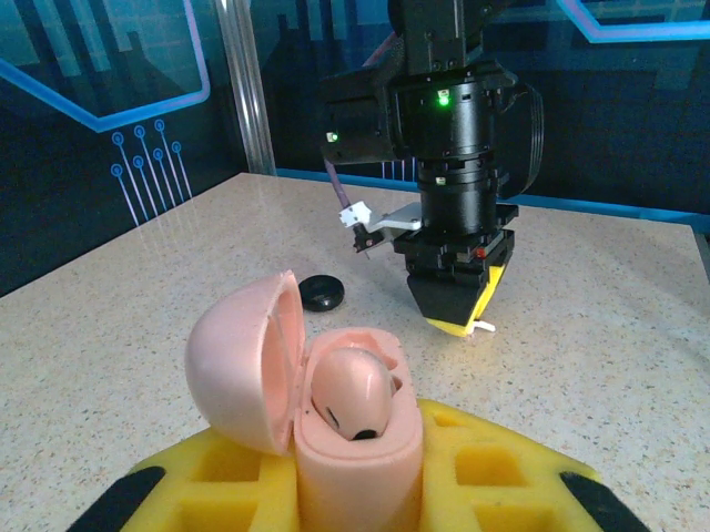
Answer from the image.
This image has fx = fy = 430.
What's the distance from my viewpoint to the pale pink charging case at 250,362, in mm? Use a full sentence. Measured from the camera, the pale pink charging case at 250,362 is 58 millimeters away.
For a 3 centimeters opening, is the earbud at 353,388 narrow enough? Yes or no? yes
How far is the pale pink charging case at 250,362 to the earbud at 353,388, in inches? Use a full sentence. The estimated distance from the earbud at 353,388 to the pale pink charging case at 250,362 is 0.6 inches.
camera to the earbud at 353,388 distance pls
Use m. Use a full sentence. Looking through the camera, the earbud at 353,388 is about 0.064 meters away.
